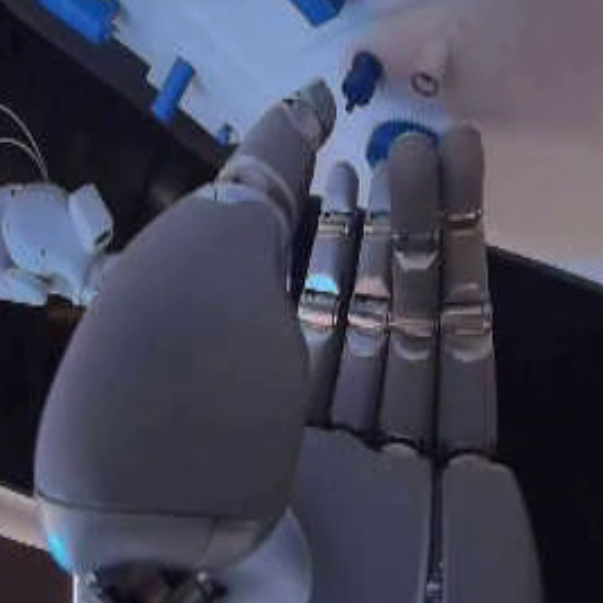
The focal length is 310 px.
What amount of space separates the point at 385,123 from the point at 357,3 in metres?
0.066

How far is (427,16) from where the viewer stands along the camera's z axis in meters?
0.070

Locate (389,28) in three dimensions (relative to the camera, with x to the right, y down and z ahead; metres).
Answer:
(0.031, -0.071, 0.081)

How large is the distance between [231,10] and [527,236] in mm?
184

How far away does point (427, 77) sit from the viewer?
3.13 inches

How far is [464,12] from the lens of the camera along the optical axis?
0.062 m

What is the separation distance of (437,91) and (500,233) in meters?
0.119

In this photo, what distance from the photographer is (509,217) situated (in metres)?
0.144

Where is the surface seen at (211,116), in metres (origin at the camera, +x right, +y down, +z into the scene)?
(-0.082, -0.135, 0.247)

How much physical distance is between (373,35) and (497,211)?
108mm

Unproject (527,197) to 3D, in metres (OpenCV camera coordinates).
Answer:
(0.108, -0.035, 0.119)

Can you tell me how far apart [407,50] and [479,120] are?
37 millimetres

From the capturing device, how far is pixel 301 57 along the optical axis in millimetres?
120

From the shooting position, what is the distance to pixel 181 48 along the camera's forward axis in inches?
6.42

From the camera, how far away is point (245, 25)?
0.378 feet

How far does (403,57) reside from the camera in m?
0.091

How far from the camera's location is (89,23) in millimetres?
137
